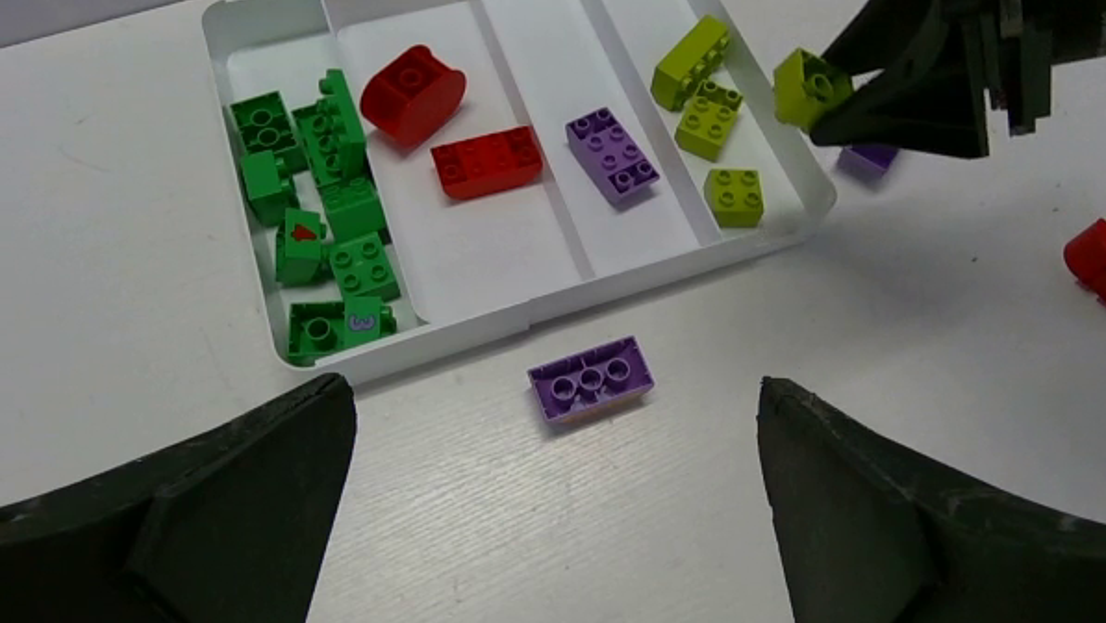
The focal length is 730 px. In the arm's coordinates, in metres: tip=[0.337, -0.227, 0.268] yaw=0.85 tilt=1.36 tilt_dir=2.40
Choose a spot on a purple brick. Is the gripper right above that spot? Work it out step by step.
Purple brick: pixel (612, 156)
Where the gripper would land: (524, 569)
Gap right in the picture ≈ 0.044 m
Gap up in the picture ≈ 0.242 m
Picture right, in the arm's axes = (cos(yaw), sin(yaw)) = (cos(0.85), sin(0.85)) = (0.660, 0.751)
Picture up, in the arm's axes = (-sin(yaw), cos(yaw)) = (-0.751, 0.660)
Move = gap right × picture right + gap up × picture up = 0.044 × (0.660, 0.751) + 0.242 × (-0.751, 0.660) = (-0.153, 0.193) m
Goal = tip + move = (0.337, -0.227) + (-0.153, 0.193) = (0.184, -0.034) m
Length of the move = √((-0.153)² + 0.193²) = 0.246 m
Lined up (within 0.02 m)? 0.246 ≥ 0.02, so no
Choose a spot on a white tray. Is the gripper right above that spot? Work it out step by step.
White tray: pixel (558, 30)
Where the gripper would land: (524, 569)
Gap right in the picture ≈ 0.008 m
Gap up in the picture ≈ 0.368 m
Picture right, in the arm's axes = (cos(yaw), sin(yaw)) = (cos(0.85), sin(0.85)) = (0.660, 0.751)
Picture up, in the arm's axes = (-sin(yaw), cos(yaw)) = (-0.751, 0.660)
Move = gap right × picture right + gap up × picture up = 0.008 × (0.660, 0.751) + 0.368 × (-0.751, 0.660) = (-0.271, 0.249) m
Goal = tip + move = (0.337, -0.227) + (-0.271, 0.249) = (0.066, 0.022) m
Length of the move = √((-0.271)² + 0.249²) = 0.368 m
Lined up (within 0.02 m)? 0.368 ≥ 0.02, so no
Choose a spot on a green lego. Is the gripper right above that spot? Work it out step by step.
Green lego: pixel (697, 54)
Where the gripper would land: (524, 569)
Gap right in the picture ≈ 0.100 m
Gap up in the picture ≈ 0.324 m
Picture right, in the arm's axes = (cos(yaw), sin(yaw)) = (cos(0.85), sin(0.85)) = (0.660, 0.751)
Picture up, in the arm's axes = (-sin(yaw), cos(yaw)) = (-0.751, 0.660)
Move = gap right × picture right + gap up × picture up = 0.100 × (0.660, 0.751) + 0.324 × (-0.751, 0.660) = (-0.177, 0.289) m
Goal = tip + move = (0.337, -0.227) + (-0.177, 0.289) = (0.160, 0.062) m
Length of the move = √((-0.177)² + 0.289²) = 0.339 m
Lined up (within 0.02 m)? 0.339 ≥ 0.02, so no
